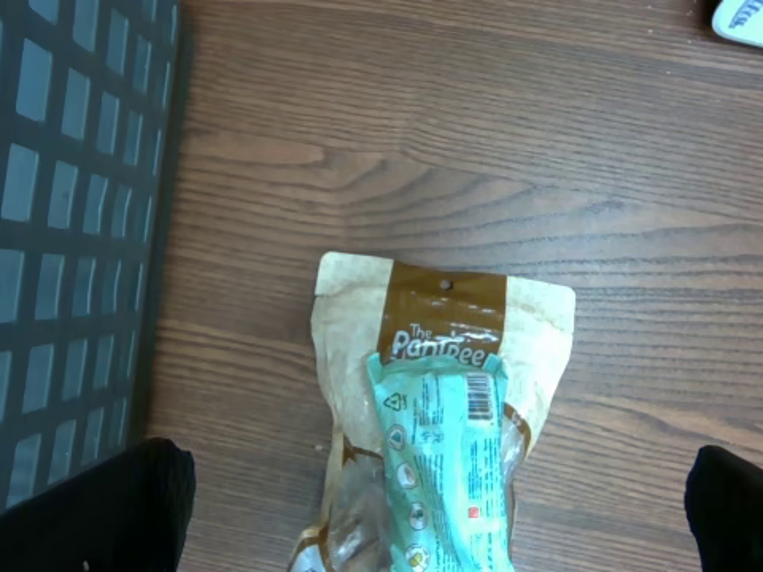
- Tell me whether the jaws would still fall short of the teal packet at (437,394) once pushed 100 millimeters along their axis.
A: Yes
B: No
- A
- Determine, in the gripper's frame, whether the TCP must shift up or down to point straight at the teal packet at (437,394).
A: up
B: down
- B
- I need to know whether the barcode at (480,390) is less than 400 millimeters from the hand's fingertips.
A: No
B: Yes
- B
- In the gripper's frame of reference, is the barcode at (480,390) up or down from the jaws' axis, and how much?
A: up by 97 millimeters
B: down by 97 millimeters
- B
